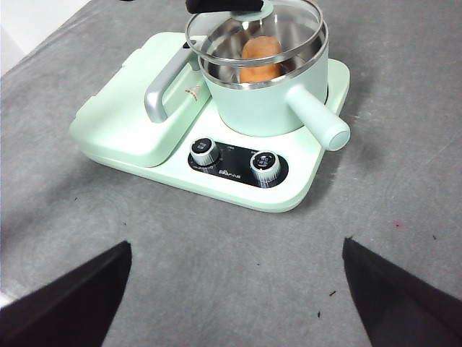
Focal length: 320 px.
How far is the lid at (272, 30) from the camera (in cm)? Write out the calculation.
Actual size ≈ 15.4 cm
Edges: (189, 45), (322, 22)
Size in the image = sqrt((322 - 189)^2 + (45 - 22)^2) = 135 px
Depth = focal length * actual size / size in the image = 320 * 15.4 / 135 = 36.5 cm
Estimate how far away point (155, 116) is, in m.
0.422
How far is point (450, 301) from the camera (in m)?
0.078
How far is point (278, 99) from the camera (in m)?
0.365
